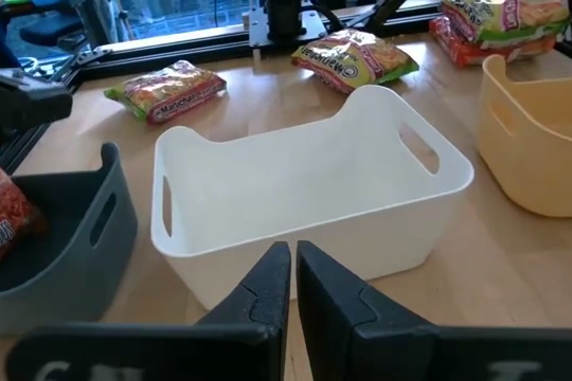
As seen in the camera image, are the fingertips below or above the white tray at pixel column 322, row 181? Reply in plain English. In the camera image, the fingertips are below the white tray at pixel column 322, row 181.
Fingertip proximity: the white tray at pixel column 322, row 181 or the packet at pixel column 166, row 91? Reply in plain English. Considering the white tray at pixel column 322, row 181 and the packet at pixel column 166, row 91, the one nearest the gripper tips turns out to be the white tray.
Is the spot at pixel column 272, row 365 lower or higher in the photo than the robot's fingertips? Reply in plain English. In the photo, the spot at pixel column 272, row 365 appears lower than the robot's fingertips.
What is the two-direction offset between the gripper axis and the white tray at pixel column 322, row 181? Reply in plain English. To center the white tray at pixel column 322, row 181 on the tool axis, the gripper moves 1.9 inches right and 1.7 inches down.
